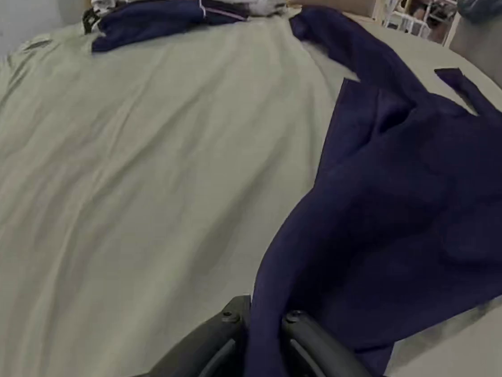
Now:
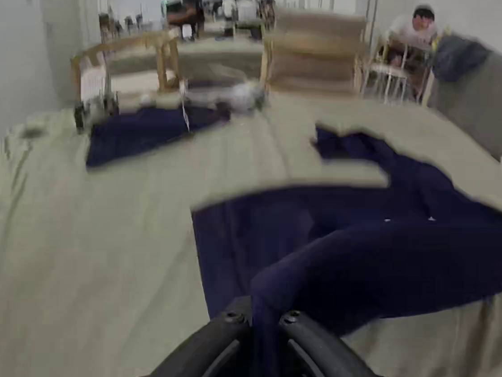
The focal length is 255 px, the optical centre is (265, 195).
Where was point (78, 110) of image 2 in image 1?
[87, 14]
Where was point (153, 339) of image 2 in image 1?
[140, 181]
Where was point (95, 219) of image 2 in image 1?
[95, 85]
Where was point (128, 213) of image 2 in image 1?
[133, 77]
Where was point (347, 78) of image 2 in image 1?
[369, 11]
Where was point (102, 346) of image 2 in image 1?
[74, 194]
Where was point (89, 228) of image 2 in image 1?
[86, 92]
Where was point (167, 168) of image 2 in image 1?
[179, 46]
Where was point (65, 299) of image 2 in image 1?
[45, 154]
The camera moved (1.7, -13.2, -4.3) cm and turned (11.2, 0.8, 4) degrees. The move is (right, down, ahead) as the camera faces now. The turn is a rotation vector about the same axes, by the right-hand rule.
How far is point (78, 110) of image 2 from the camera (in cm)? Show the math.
Same point in image 1: (87, 14)
Lens distortion: too large to triangulate
Depth by eye ≈ 67.0 cm
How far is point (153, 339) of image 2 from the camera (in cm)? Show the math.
Same point in image 1: (140, 181)
Lens distortion: too large to triangulate
Depth by eye ≈ 25.0 cm
